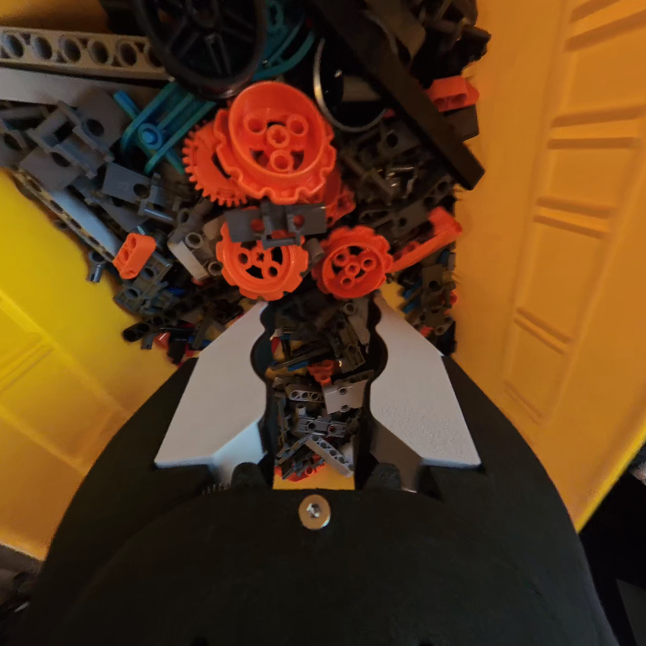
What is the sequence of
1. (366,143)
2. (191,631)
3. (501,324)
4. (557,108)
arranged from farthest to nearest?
1. (501,324)
2. (366,143)
3. (557,108)
4. (191,631)

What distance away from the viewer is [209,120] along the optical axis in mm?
96

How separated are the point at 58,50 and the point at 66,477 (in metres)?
0.142

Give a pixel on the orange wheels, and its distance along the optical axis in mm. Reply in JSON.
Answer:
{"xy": [351, 267], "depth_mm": 134}

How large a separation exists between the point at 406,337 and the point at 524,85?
0.296 feet

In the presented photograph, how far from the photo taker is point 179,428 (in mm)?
69

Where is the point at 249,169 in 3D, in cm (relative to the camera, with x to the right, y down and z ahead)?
(-2.4, -4.9, 8.7)

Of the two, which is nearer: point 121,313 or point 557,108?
point 557,108

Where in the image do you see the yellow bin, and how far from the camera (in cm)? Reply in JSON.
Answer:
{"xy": [559, 244], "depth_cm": 9.5}

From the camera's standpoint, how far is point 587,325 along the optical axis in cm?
9.4

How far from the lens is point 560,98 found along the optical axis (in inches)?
3.13

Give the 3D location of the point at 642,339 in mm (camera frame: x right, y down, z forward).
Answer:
(95, 5, 80)

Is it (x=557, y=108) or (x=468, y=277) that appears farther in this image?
(x=468, y=277)

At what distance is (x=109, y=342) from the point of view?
0.133 m

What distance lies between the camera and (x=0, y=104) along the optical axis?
0.090m

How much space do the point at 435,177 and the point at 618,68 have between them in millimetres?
59

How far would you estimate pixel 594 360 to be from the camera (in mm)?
96

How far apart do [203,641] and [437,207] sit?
14.7 cm

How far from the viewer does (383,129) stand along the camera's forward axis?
0.105m
